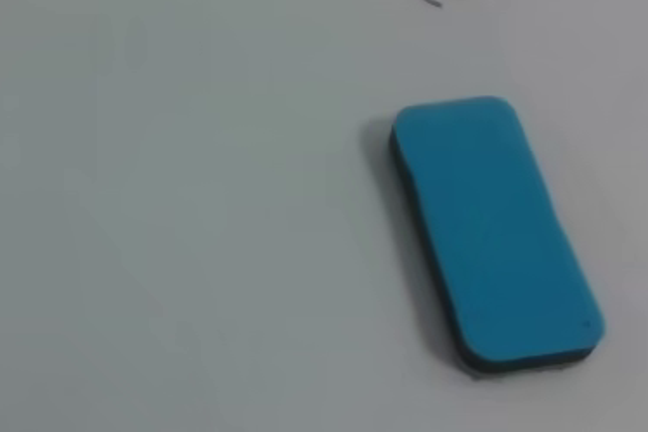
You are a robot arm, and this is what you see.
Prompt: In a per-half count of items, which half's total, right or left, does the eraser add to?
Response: Right

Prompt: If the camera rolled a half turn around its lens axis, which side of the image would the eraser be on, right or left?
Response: Left

